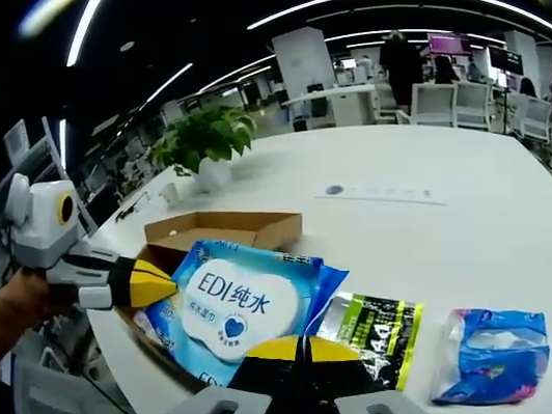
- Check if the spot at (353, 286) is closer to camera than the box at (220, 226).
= Yep
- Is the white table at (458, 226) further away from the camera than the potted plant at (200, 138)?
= Nope
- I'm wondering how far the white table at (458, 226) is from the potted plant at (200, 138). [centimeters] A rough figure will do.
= 70
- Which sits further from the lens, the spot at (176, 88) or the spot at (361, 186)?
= spot at (176, 88)
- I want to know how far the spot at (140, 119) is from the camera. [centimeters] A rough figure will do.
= 511
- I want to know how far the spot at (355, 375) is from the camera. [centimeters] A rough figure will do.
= 6
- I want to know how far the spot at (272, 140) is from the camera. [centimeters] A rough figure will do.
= 112
